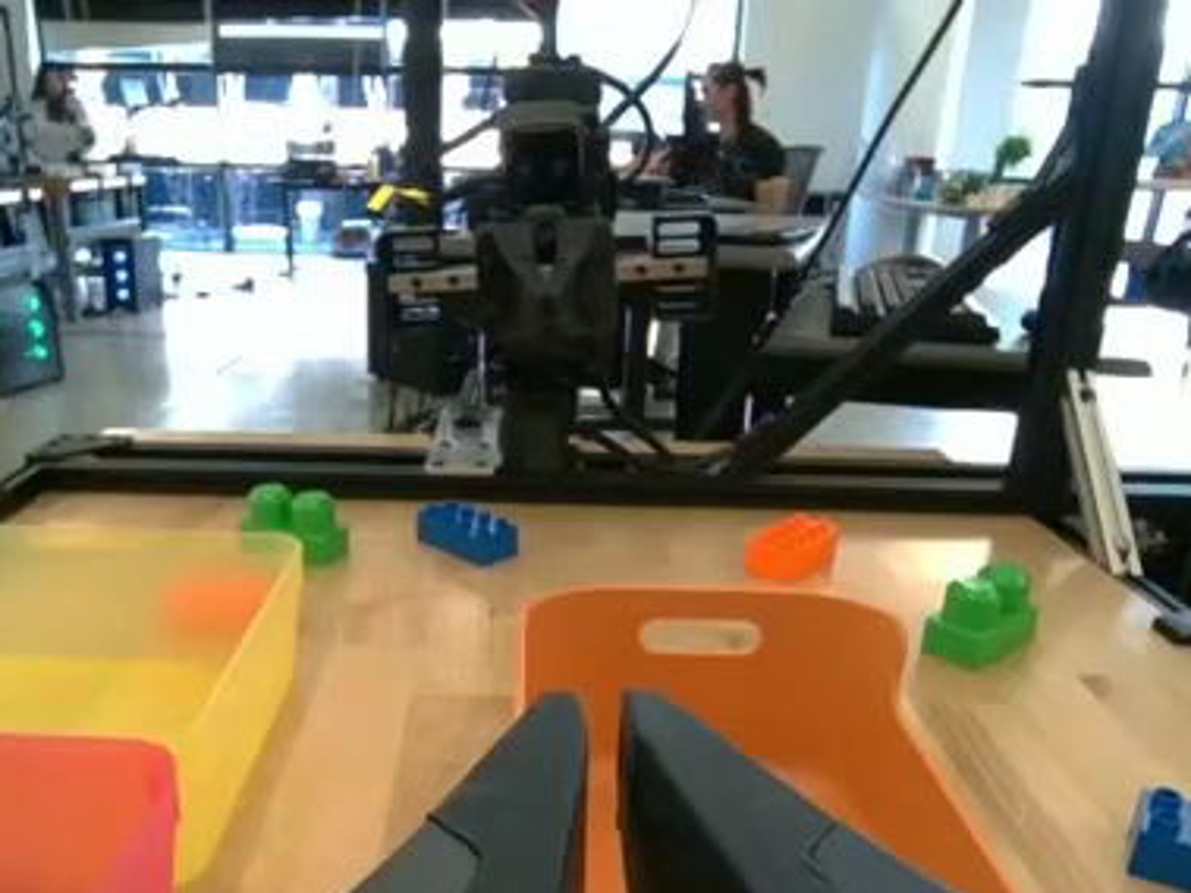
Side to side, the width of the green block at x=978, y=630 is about 0.06 m.
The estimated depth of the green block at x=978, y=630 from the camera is 0.51 m.
